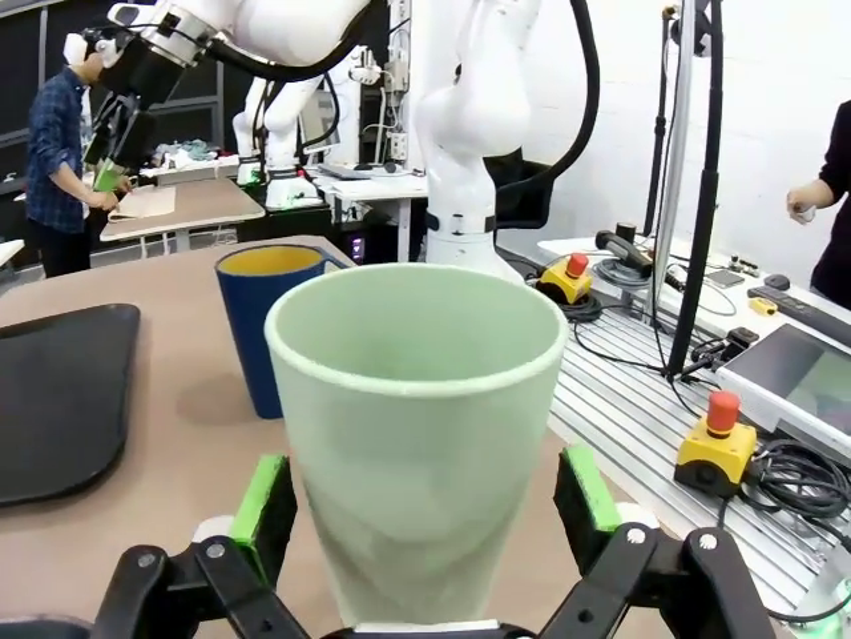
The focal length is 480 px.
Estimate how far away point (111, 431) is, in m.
0.32
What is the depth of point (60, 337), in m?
0.45
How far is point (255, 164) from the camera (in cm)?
232.4
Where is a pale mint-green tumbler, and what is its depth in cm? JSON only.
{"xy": [418, 369], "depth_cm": 18.5}
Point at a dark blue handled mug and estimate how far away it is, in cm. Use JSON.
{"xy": [267, 280], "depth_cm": 29.6}
